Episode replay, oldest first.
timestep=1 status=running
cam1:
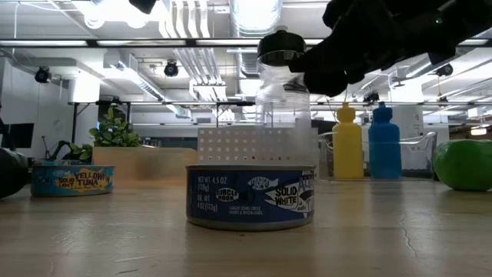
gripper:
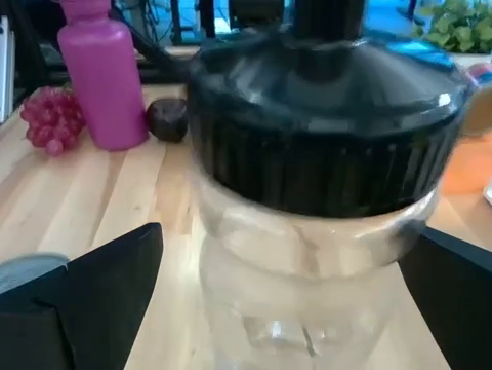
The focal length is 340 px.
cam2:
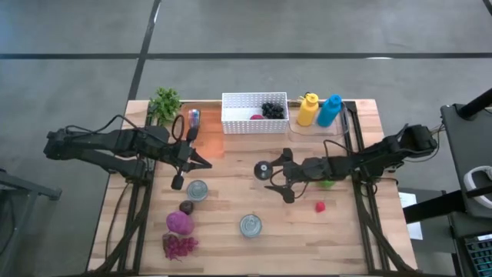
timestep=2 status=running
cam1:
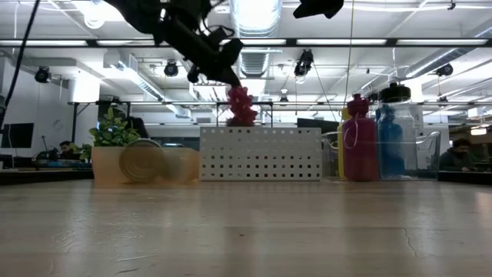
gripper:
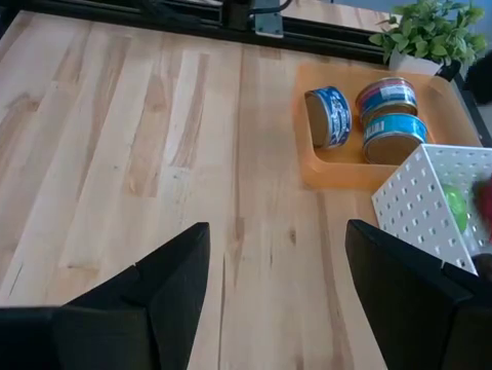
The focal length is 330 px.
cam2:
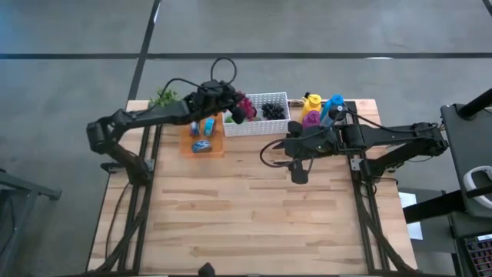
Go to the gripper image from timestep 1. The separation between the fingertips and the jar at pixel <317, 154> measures 58mm.
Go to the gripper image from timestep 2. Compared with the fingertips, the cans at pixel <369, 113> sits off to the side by 155mm to the right.
